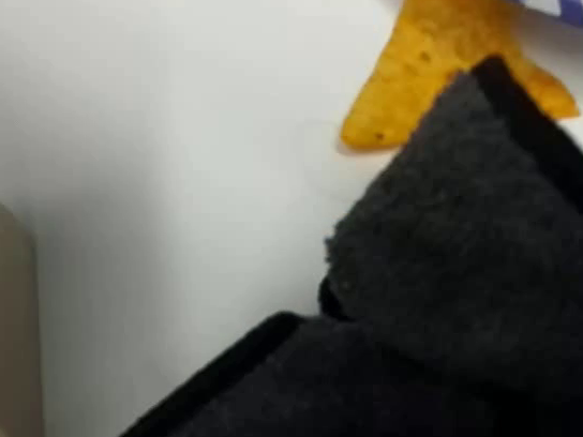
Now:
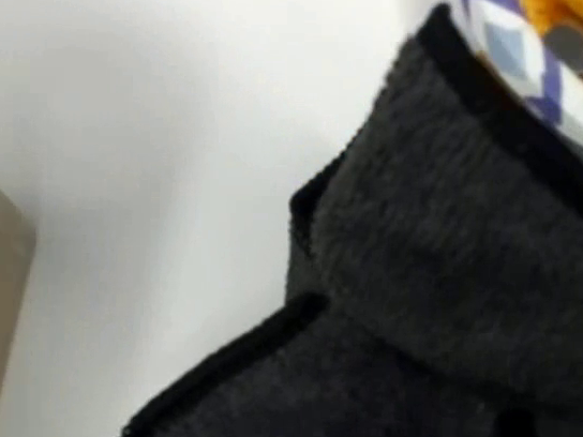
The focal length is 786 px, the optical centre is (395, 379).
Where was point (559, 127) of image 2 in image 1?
[526, 3]
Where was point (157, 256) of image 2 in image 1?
[155, 227]
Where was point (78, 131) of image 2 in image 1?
[42, 121]
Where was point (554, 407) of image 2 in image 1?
on the gripper
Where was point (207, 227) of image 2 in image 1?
[196, 187]
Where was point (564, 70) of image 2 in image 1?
out of view
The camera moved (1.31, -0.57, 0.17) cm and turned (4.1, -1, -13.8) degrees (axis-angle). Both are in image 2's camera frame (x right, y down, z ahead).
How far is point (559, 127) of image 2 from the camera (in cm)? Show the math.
Same point in image 1: (526, 3)
Lens distortion: small
Without the rotation = (526, 3) rotated by (-4.1, 1, 13.8) degrees = (613, 110)
Disparity in x = 613 - 559 = 54 px
Pixels from centre = 613 - 395 = 218 px
Depth = (focal length * move right - pixels from centre * move ahead) / disparity = (786 * 1.31 - 218 * 0.17) / 54 = (1029.66 - 37.06) / 54 = 992.6 / 54 = 18.4 cm
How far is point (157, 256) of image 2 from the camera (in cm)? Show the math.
Same point in image 1: (155, 227)
Lens distortion: small
Without the rotation = (155, 227) rotated by (-4.1, 1, 13.8) degrees = (209, 235)
Disparity in x = 209 - 157 = 52 px
Pixels from centre = 209 - 395 = -186 px
Depth = (focal length * move right - pixels from centre * move ahead) / disparity = (786 * 1.31 - (-186) * 0.17) / 52 = (1029.66 - (-31.62)) / 52 = 1061.28 / 52 = 20.4 cm
